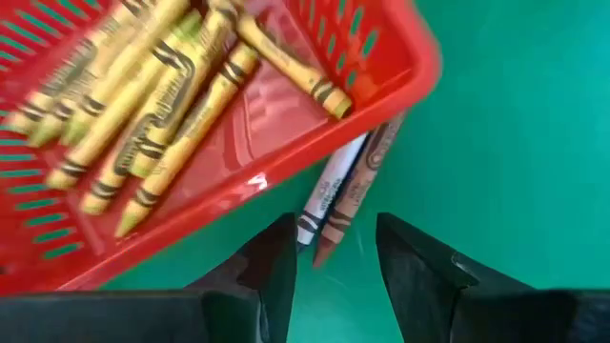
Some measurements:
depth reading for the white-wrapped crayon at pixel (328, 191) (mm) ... 121
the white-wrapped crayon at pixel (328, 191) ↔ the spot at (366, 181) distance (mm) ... 15
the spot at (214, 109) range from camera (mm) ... 126
